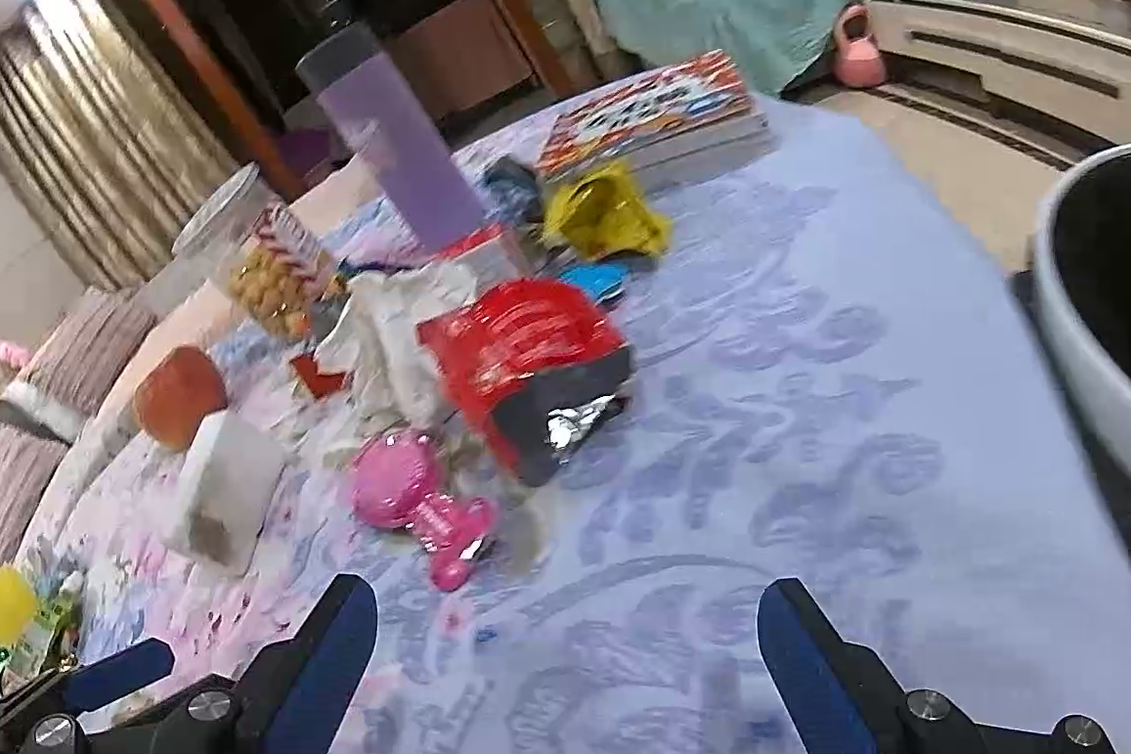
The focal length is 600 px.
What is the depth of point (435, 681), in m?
0.17
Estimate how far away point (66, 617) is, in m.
0.34
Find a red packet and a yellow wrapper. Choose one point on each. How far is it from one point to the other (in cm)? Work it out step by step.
Red packet: at (536, 367), depth ≈ 19.1 cm
Yellow wrapper: at (600, 217), depth ≈ 29.6 cm
Gap in the image plane ≈ 9.2 cm
Depth gap = 29.6 − 19.1 = 10.5 cm
Total distance = √(gap in the image plane² + depth gap²) = √(9.2² + 10.5²) = 14.0 cm
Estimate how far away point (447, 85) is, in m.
3.13
